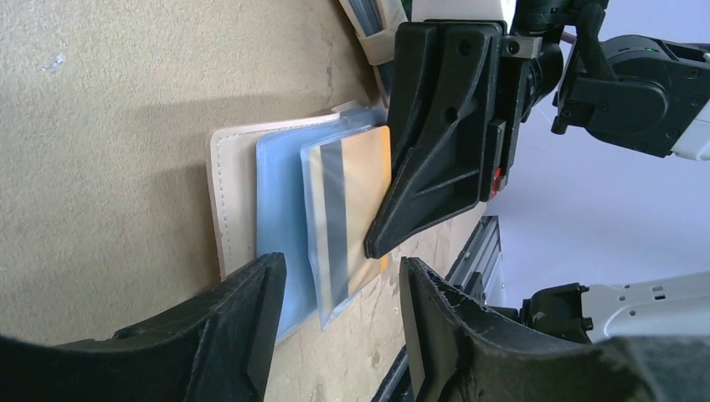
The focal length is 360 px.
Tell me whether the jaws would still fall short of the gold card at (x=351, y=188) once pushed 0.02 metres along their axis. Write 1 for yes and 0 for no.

1

